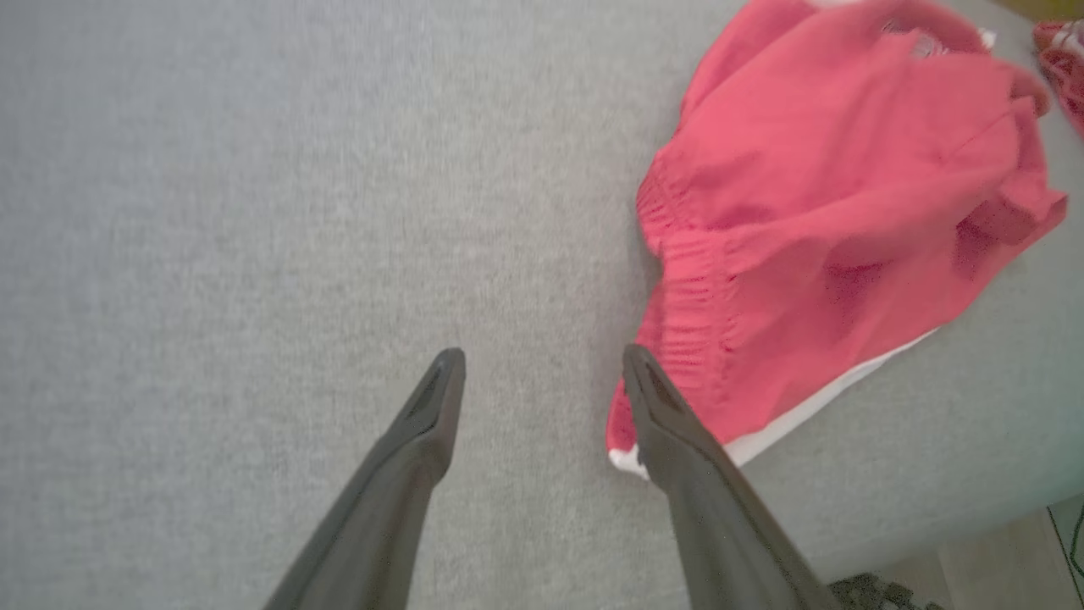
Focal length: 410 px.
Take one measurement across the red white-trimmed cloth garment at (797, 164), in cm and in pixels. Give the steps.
True size ~ 17.5 cm
Opposite edges: (705, 55), (935, 329)
Size in pixels = sqrt((935 - 705)**2 + (329 - 55)**2) = 358 px
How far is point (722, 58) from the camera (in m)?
0.19
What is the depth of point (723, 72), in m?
0.19
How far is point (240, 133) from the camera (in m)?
0.15
